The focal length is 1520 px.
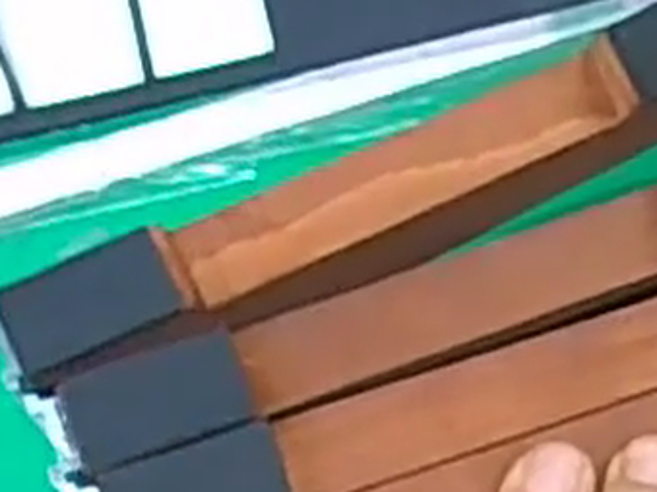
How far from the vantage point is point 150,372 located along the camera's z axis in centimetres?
24.3

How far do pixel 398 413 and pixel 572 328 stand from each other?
3.5cm

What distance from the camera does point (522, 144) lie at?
10.68 inches

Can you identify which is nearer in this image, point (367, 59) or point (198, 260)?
point (198, 260)

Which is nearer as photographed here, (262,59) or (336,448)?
(336,448)

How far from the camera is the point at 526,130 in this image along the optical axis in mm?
272

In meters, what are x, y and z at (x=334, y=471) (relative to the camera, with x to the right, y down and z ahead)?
(0.001, 0.037, 0.252)

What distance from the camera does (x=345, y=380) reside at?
259 mm

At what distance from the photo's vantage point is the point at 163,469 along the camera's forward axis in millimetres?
240

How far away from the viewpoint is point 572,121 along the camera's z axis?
0.895ft

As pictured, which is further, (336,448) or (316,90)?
(316,90)

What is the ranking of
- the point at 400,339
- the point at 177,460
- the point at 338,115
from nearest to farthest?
the point at 177,460, the point at 400,339, the point at 338,115

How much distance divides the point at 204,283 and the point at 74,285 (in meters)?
0.024

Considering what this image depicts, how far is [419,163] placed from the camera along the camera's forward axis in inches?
10.52

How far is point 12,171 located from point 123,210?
2.7 cm

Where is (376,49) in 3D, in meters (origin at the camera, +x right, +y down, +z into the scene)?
(0.010, -0.042, 0.325)

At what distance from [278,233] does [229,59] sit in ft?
0.243

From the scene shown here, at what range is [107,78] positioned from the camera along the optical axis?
0.330 m

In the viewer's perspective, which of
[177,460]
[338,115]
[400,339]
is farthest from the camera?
[338,115]

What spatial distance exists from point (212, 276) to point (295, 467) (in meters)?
0.036

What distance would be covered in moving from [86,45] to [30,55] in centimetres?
1.2

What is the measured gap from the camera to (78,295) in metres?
0.245

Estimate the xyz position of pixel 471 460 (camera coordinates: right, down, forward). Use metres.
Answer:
(0.024, 0.037, 0.258)
